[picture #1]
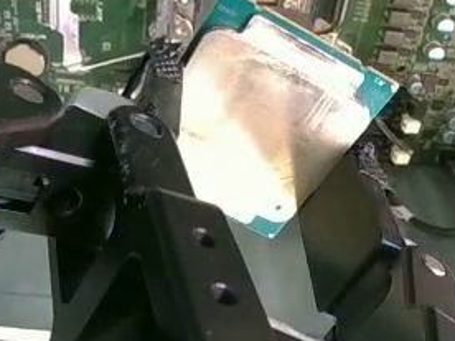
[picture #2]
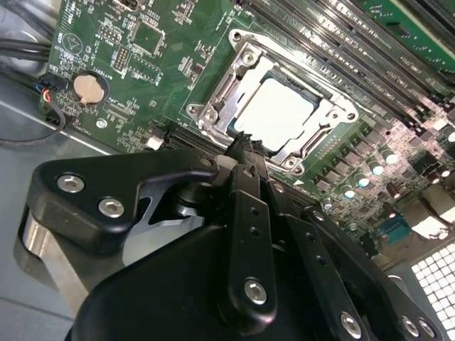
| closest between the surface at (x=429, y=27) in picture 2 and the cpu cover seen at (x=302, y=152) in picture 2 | The surface at (x=429, y=27) in picture 2. |
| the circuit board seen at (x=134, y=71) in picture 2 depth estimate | 18 centimeters. |
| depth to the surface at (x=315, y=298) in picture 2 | 7 centimeters. |
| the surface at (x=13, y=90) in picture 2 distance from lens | 20 centimeters. |
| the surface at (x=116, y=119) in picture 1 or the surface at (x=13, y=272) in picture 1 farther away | The surface at (x=13, y=272) in picture 1. |
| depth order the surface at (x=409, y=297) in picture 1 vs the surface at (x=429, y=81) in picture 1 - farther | The surface at (x=429, y=81) in picture 1. |
